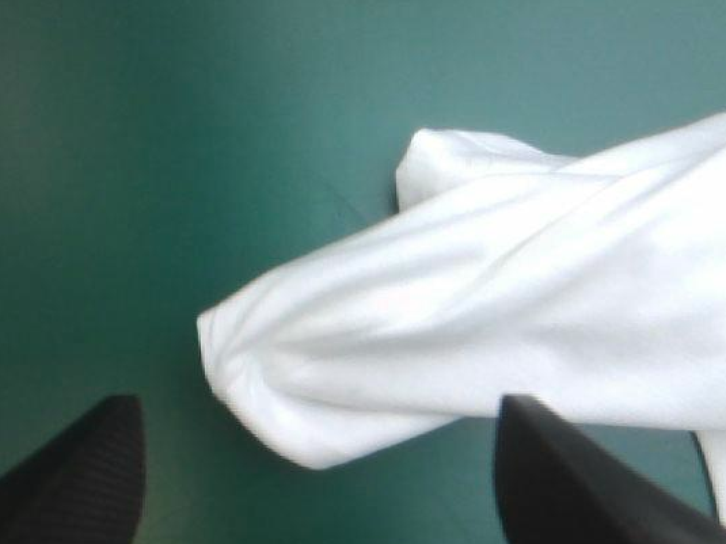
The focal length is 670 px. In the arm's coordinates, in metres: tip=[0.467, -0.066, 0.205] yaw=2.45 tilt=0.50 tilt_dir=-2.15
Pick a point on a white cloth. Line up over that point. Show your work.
White cloth: at (586, 285)
Spot straight below the gripper: (342, 404)
Gap right in the image ≈ 0.081 m
Gap up in the image ≈ 0.036 m
Image right, in the arm's axes = (cos(yaw), sin(yaw)) = (cos(2.45), sin(2.45)) = (-0.770, 0.638)
Image up, in the arm's axes = (-sin(yaw), cos(yaw)) = (-0.638, -0.770)
Move = gap right × image right + gap up × image up = 0.081 × (-0.770, 0.638) + 0.036 × (-0.638, -0.770) = (-0.085, 0.024) m
New position = tip + move = (0.467, -0.066) + (-0.085, 0.024) = (0.382, -0.042) m
Length of the move = √((-0.085)² + 0.024²) = 0.088 m
Lined up already (within 0.02 m)? 0.088 ≥ 0.02, so no
